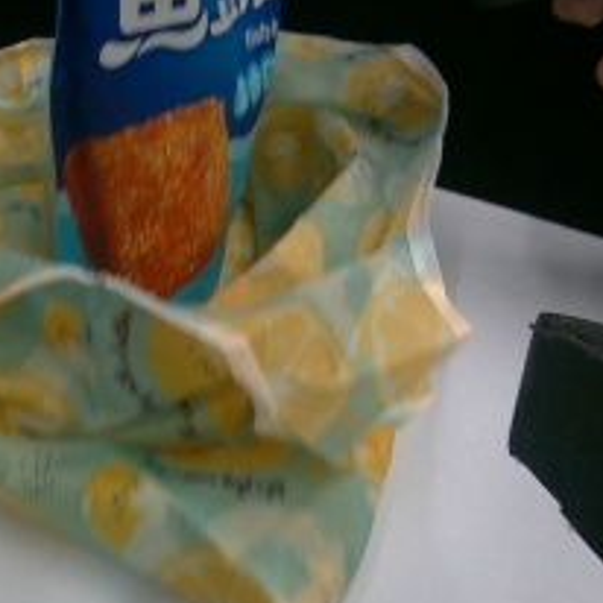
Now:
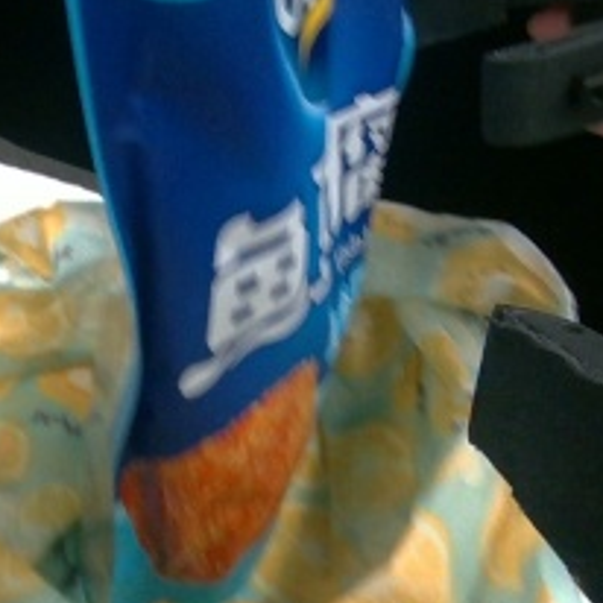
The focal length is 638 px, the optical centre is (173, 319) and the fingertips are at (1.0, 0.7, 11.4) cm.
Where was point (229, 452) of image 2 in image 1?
[150, 156]
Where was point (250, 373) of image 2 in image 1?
[160, 74]
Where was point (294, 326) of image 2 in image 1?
[194, 43]
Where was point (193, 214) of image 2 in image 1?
out of view
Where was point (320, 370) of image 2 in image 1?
[229, 120]
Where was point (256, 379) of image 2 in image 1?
[168, 83]
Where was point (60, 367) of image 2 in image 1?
[32, 179]
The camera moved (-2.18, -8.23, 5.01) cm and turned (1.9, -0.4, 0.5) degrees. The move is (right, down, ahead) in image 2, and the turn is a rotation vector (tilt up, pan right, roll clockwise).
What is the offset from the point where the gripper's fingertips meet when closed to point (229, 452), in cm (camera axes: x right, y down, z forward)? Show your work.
Same point in image 1: (150, 156)
Lens distortion: small
With the camera's turn undone = (150, 156) rotated by (-1.9, 0.4, -0.5) degrees = (153, 179)
Disparity in y = 179 - 452 = -273 px
Pixels from centre = 179 - 319 = -140 px
Depth = (focal length * move down - pixels from centre * move ahead) / disparity = (638 * (-8.23) - (-140) * 5.01) / (-273) = (-5250.74 - (-701.4)) / (-273) = -4549.34 / (-273) = 16.7 cm
Right of the camera = (x - centre x) * depth / focal length = (229 - 173) * 16.7 / 638 = 1.5 cm
Down from the camera = (y - centre y) * depth / focal length = (452 - 319) * 16.7 / 638 = 3.5 cm
Offset = (right, down, depth) - fingertips = (1.5, 3.5, 16.7) - (1.0, 0.7, 11.4) = (0.5, 2.8, 5.3) cm
Between the fingers? no
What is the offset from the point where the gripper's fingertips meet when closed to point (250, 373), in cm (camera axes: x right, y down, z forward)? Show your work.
Same point in image 1: (160, 74)
Lens distortion: small
With the camera's turn undone = (160, 74) rotated by (-1.9, 0.4, -0.5) degrees = (163, 98)
Disparity in y = 98 - 373 = -275 px
Pixels from centre = 98 - 319 = -221 px
Depth = (focal length * move down - pixels from centre * move ahead) / disparity = (638 * (-8.23) - (-221) * 5.01) / (-275) = (-5250.74 - (-1107.21)) / (-275) = -4143.53 / (-275) = 15.1 cm
Right of the camera = (x - centre x) * depth / focal length = (250 - 173) * 15.1 / 638 = 1.8 cm
Down from the camera = (y - centre y) * depth / focal length = (373 - 319) * 15.1 / 638 = 1.3 cm
Offset = (right, down, depth) - fingertips = (1.8, 1.3, 15.1) - (1.0, 0.7, 11.4) = (0.8, 0.6, 3.7) cm
Between the fingers? no
